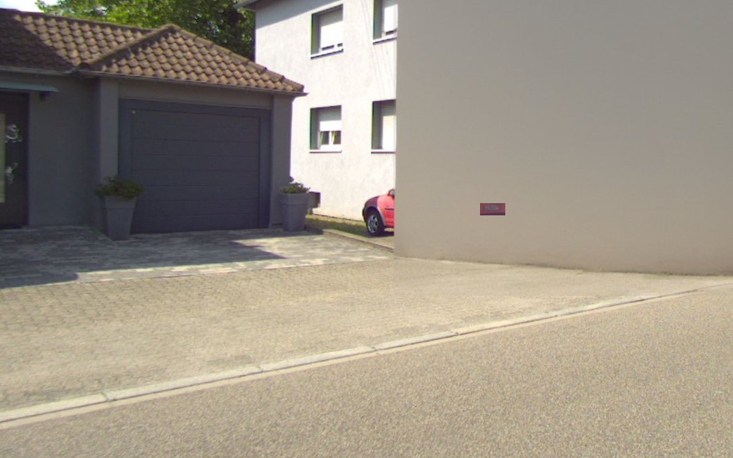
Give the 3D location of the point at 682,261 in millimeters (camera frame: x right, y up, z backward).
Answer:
(5448, -565, -11111)

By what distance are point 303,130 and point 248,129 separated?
6945mm

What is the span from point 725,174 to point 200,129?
59.3 feet

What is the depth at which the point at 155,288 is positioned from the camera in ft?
27.5

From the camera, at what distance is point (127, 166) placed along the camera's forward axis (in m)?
13.1

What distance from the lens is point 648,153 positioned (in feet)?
66.8

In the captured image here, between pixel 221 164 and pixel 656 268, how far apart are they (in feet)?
28.1

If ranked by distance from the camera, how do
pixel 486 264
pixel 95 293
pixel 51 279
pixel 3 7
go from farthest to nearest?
pixel 3 7 > pixel 486 264 > pixel 51 279 > pixel 95 293

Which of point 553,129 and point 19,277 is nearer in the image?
point 19,277

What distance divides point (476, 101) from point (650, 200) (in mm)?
4769

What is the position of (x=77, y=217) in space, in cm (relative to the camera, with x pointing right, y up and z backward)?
(-522, 23, -1333)

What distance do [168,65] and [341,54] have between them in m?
6.58

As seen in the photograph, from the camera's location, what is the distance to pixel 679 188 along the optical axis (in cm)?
1607

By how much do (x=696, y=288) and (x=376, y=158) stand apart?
1008cm

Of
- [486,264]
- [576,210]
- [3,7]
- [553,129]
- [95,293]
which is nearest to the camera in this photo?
[95,293]

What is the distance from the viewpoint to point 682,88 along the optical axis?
21209 mm

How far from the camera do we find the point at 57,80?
42.4ft

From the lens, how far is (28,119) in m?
12.8

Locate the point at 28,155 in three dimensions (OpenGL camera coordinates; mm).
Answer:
(-5900, 1288, -12890)

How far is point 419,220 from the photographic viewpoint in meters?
13.6

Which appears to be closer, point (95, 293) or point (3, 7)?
point (95, 293)

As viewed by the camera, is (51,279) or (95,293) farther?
(51,279)

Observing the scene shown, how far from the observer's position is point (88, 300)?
779 centimetres
